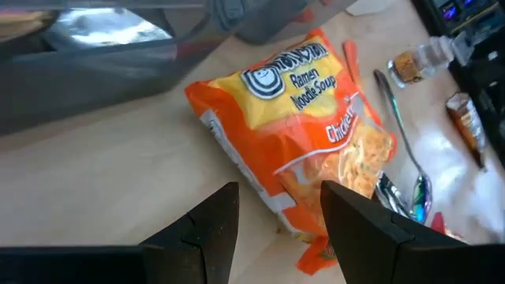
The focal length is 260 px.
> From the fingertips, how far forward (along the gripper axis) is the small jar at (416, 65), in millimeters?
205 millimeters
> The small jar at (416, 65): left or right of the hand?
Right
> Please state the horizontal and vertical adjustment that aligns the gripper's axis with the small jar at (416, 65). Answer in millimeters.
Right by 173 millimeters; up by 41 millimeters
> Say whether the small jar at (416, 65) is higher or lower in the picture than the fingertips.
Higher
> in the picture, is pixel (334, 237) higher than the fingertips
No
